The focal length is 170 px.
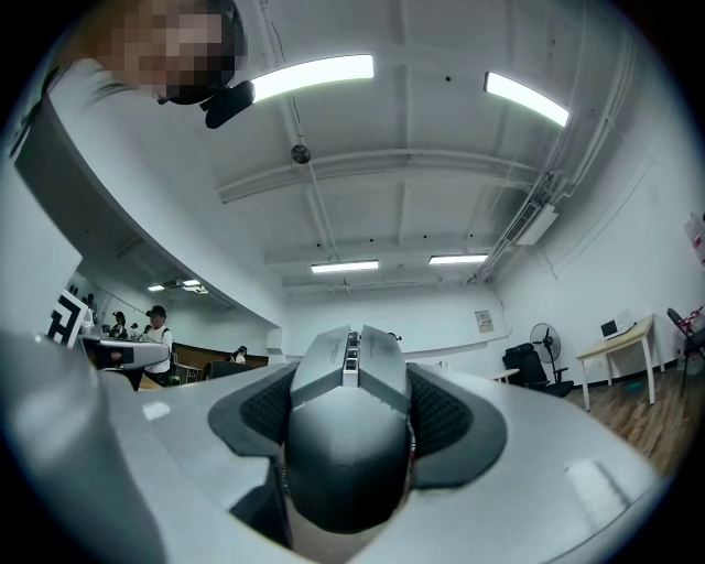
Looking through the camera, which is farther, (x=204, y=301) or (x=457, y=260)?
(x=204, y=301)

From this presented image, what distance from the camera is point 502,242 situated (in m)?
2.791

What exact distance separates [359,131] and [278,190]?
1.404m

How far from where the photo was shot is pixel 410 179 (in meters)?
2.072

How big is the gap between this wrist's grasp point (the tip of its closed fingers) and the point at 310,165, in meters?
2.007

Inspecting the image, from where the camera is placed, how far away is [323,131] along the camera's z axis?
170.2 cm

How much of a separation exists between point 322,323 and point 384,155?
3.775 m

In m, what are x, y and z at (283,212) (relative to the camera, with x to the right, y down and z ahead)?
(-1.215, -1.250, 2.698)

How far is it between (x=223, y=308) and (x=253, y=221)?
11.502 feet

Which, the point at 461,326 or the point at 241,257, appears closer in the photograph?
the point at 241,257

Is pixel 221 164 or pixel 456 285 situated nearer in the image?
pixel 221 164

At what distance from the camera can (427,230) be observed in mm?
3131

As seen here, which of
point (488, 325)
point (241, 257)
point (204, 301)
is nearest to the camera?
point (241, 257)

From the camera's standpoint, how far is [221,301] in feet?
14.086

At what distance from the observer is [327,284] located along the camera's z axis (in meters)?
4.174

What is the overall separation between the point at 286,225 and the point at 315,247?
2.537 feet

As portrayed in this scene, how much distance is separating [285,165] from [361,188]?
117.7 cm

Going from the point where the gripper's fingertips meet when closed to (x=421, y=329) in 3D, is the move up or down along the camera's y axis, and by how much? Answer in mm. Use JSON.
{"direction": "down", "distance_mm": 1113}

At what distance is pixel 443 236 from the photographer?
3.241 meters

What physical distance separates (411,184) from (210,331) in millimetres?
6501

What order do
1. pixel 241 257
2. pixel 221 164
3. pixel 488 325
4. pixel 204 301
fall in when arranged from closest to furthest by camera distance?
pixel 221 164, pixel 241 257, pixel 488 325, pixel 204 301

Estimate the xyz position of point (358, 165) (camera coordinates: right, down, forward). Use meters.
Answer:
(0.091, -1.666, 2.086)

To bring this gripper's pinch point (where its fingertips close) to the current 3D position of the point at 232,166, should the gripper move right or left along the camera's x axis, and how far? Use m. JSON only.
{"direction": "left", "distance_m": 1.796}

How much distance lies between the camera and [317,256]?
11.177 ft

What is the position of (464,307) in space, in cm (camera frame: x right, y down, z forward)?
(299.5, 68.1, 393.0)

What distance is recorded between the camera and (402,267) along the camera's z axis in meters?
3.954

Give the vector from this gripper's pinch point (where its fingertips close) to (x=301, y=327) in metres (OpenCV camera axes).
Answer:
(-1.322, 1.131, 4.051)
